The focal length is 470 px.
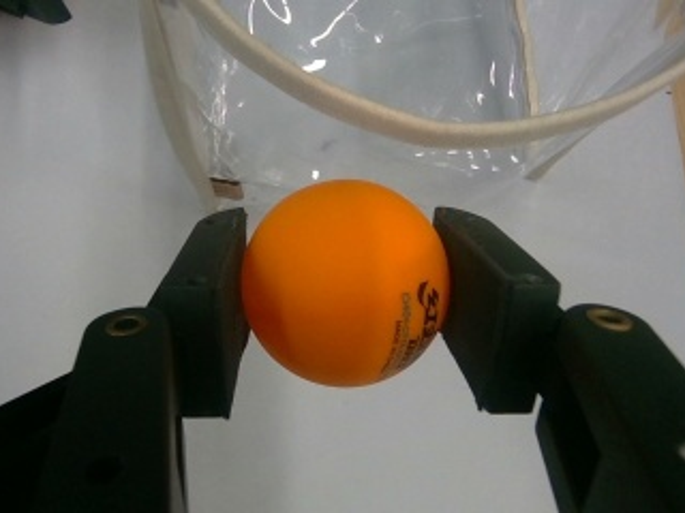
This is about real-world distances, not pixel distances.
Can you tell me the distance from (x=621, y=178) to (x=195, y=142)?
0.289 meters

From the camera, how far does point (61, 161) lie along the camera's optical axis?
312 millimetres

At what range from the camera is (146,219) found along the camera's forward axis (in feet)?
1.020

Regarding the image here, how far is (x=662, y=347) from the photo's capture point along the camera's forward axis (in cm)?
6.9

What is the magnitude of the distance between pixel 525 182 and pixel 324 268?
0.281 meters

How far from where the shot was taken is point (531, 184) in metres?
0.330

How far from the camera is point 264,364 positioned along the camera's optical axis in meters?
0.304

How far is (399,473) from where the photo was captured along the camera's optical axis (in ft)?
0.989

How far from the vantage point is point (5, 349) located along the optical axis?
0.959ft

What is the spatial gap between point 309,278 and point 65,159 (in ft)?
0.999

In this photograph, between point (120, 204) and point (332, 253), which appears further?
point (120, 204)

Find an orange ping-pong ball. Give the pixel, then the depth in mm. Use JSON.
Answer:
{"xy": [341, 285], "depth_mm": 85}

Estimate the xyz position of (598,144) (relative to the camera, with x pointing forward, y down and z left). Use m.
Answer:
(0.337, -0.079, -0.177)

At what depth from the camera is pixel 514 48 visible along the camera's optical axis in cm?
34.1

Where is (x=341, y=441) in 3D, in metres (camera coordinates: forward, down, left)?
(0.301, 0.120, 0.001)

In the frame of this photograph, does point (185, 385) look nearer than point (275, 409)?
Yes

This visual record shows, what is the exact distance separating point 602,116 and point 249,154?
0.247 metres

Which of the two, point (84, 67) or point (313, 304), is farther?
point (84, 67)
